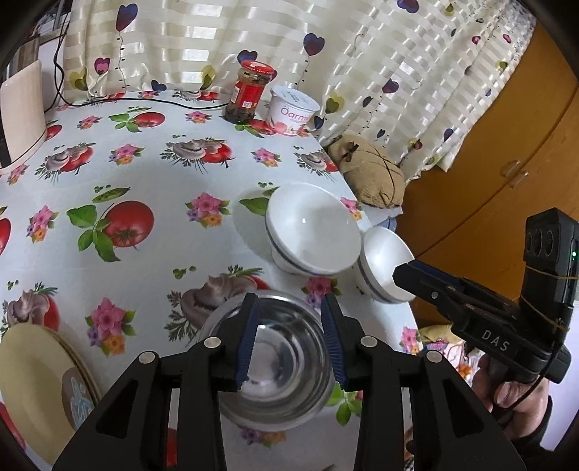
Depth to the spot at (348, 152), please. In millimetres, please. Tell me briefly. The distance from the camera to the spot at (348, 152) is 636 millimetres.
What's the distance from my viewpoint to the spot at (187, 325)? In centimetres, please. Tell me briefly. The z-distance from the camera to the spot at (187, 325) is 18.9 centimetres.
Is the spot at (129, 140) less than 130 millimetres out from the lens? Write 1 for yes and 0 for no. 0
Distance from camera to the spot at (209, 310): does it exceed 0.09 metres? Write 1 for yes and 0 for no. 1
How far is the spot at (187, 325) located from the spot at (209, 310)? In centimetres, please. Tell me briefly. As the crow flies, the spot at (187, 325) to the spot at (209, 310) is 2.8 centimetres.
